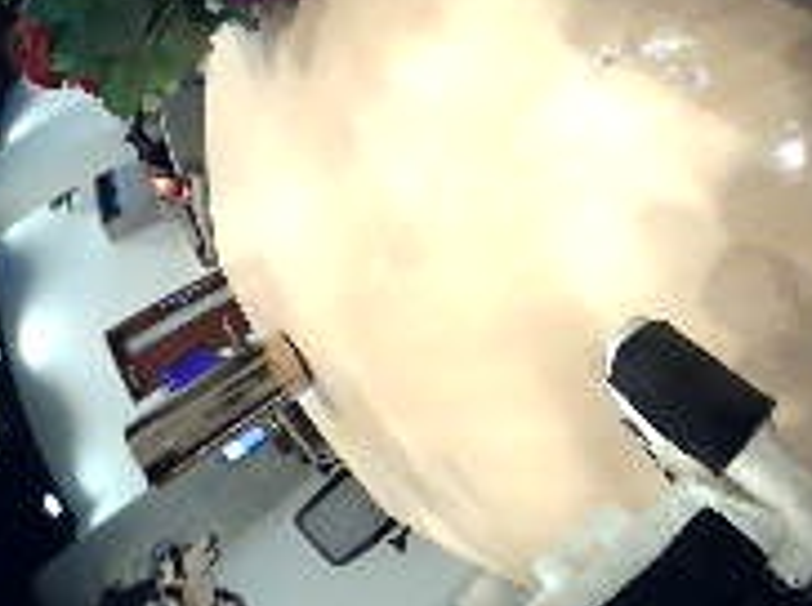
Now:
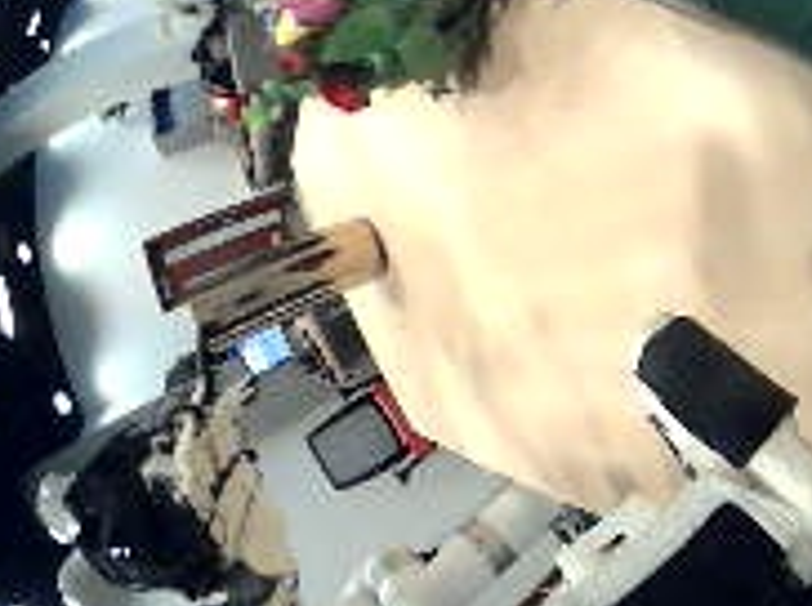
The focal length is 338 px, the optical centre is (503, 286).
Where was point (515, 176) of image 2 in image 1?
[381, 324]
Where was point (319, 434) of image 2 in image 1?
[306, 513]
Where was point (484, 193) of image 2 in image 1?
[362, 335]
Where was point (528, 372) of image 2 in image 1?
[457, 494]
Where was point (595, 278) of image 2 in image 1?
[483, 433]
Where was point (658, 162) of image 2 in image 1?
[508, 334]
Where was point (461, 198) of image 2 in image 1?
[346, 335]
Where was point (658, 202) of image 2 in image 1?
[519, 375]
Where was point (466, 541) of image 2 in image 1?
out of view
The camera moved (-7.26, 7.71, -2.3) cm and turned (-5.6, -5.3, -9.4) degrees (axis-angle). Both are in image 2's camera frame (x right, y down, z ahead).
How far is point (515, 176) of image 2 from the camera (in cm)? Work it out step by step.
Same point in image 1: (381, 324)
Lens distortion: small
Without the rotation = (381, 324) rotated by (5.6, 5.3, 9.4) degrees = (414, 273)
Shift in x = 414 - 515 = -101 px
Pixels from centre = 414 - 503 = -89 px
Depth = (focal length * move right - pixels from centre * move ahead) / shift = (338 * (-7.26) - (-89) * (-2.3)) / (-101) = (-2453.88 - 204.7) / (-101) = -2658.58 / (-101) = 26.3 cm
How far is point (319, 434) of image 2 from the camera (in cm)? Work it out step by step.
Same point in image 1: (306, 513)
Lens distortion: too large to triangulate
Depth by eye ≈ 174.8 cm
